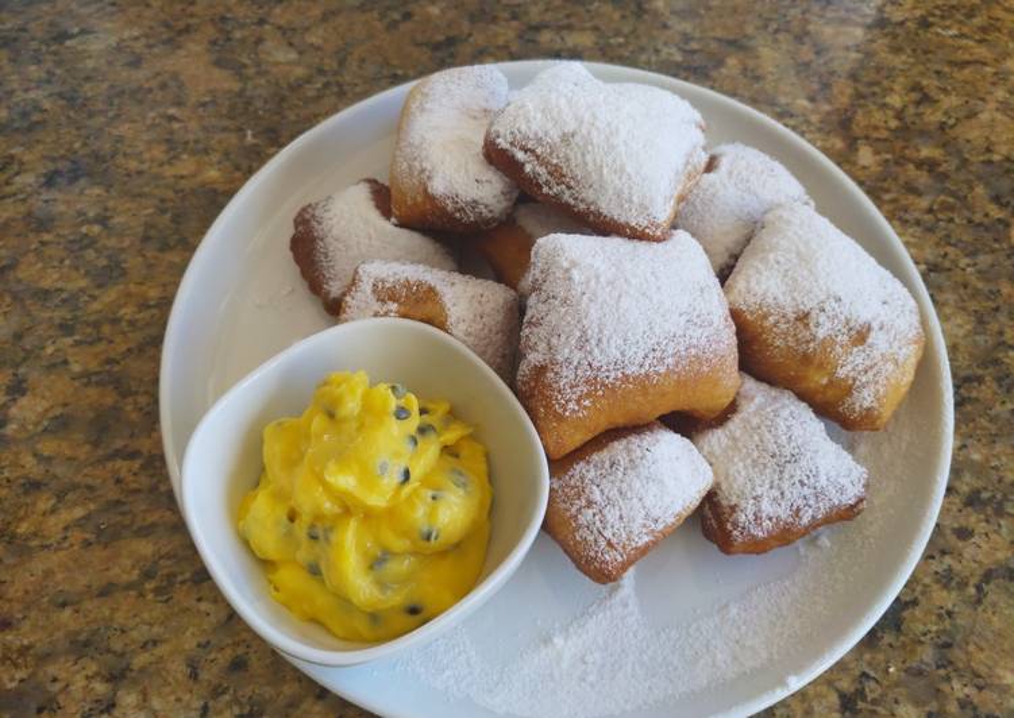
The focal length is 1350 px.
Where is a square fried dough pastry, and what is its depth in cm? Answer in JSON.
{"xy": [621, 335], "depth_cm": 42.9}
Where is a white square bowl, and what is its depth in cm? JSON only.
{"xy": [290, 394], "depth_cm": 42.4}
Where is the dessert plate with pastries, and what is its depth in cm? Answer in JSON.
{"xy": [620, 369], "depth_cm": 42.8}
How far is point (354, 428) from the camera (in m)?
0.398
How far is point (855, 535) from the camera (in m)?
0.442
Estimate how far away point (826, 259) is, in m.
0.458
